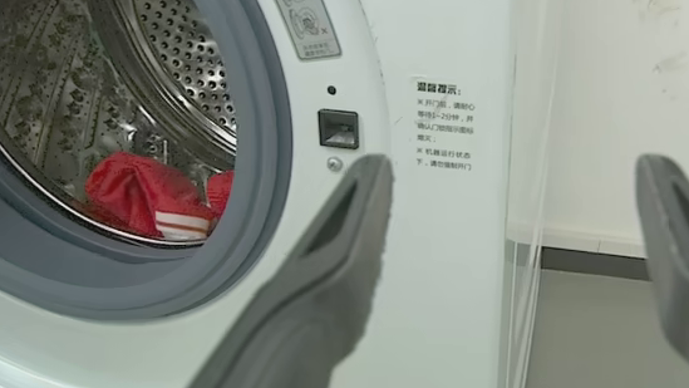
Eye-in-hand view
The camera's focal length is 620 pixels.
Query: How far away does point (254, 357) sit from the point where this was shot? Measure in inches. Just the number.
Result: 3.1
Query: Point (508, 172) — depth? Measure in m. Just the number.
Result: 0.316
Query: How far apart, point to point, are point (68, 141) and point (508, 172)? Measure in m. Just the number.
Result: 0.464
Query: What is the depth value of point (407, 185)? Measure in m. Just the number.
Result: 0.337
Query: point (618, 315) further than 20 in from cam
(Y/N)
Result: Y.
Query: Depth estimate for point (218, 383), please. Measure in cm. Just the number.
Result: 7.5
